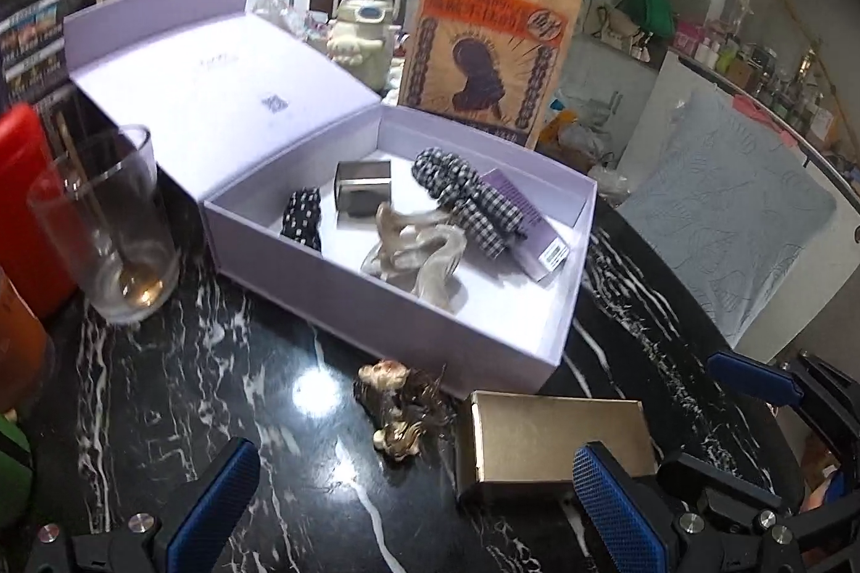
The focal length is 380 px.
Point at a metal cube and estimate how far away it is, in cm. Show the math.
Location: (363, 192)
Opposite edges: (334, 191), (391, 191)
Size in the image = 391 - 334 = 57 px
Actual size ≈ 4.2 cm
Distance from the camera = focal length × actual size / size in the image = 380 × 4.2 / 57 = 28.0 cm
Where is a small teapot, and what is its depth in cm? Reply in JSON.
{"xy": [366, 32], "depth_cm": 39.1}
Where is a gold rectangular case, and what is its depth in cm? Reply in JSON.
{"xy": [551, 451], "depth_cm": 15.5}
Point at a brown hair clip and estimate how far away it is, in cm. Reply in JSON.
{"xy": [396, 408], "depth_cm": 16.7}
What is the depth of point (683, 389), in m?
0.236
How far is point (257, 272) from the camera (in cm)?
21.8
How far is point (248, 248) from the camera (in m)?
0.204
